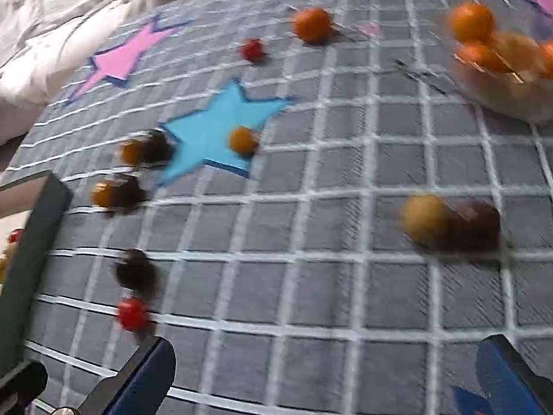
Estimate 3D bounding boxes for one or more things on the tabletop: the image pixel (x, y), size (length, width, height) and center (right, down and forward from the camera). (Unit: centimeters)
- dark brown round fruit: [133, 269], [2.5, 1.7, 2.0], [-9.3, 4.0, 22.0] cm

